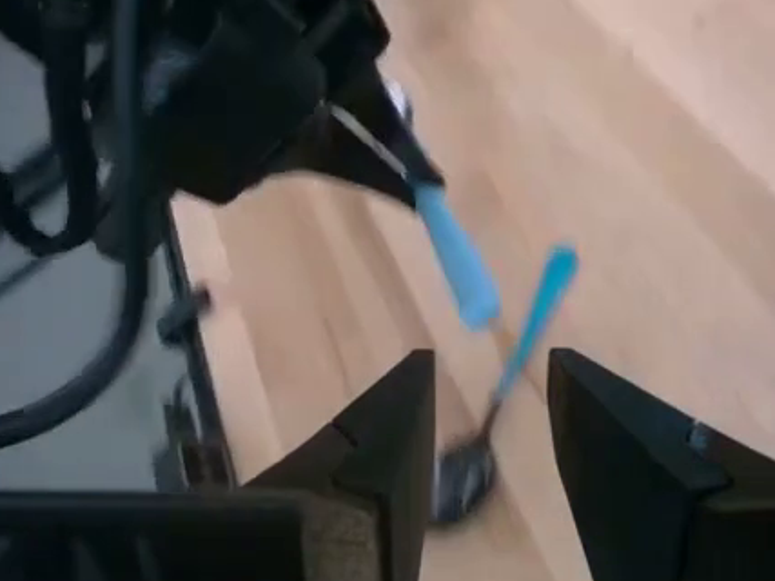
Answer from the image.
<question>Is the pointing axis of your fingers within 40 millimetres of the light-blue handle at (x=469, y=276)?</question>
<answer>Yep.</answer>
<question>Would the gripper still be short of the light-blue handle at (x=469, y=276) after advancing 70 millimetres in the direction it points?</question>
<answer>Yep.</answer>
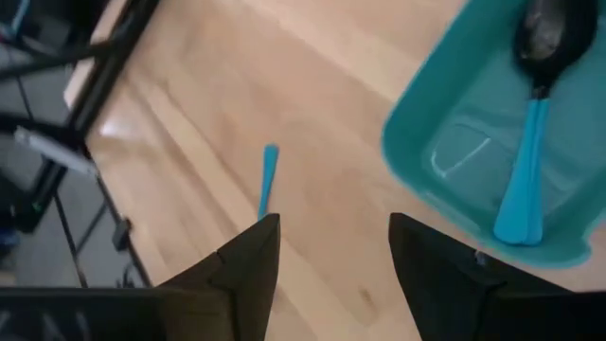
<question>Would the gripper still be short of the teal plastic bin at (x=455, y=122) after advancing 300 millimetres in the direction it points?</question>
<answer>Nope.</answer>
